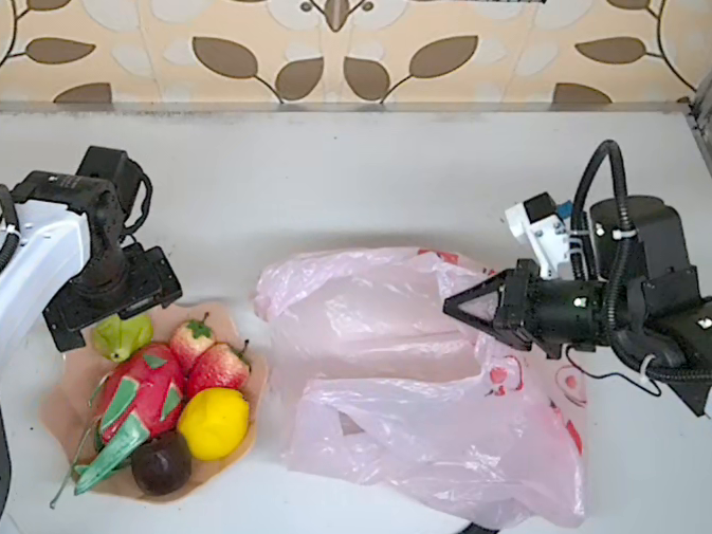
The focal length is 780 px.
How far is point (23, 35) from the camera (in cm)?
116.4
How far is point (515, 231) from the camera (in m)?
0.749
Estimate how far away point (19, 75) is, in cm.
122.0
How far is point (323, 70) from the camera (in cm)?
121.3
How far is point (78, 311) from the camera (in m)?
0.790
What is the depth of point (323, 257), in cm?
81.2
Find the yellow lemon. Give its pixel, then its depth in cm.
(214, 424), 82.6 cm
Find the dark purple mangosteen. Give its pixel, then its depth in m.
(161, 464), 0.784 m
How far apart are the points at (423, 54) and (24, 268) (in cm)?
78.9
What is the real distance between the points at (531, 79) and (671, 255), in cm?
65.9
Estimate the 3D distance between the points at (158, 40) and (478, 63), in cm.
48.9
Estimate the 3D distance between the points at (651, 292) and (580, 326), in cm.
7.5
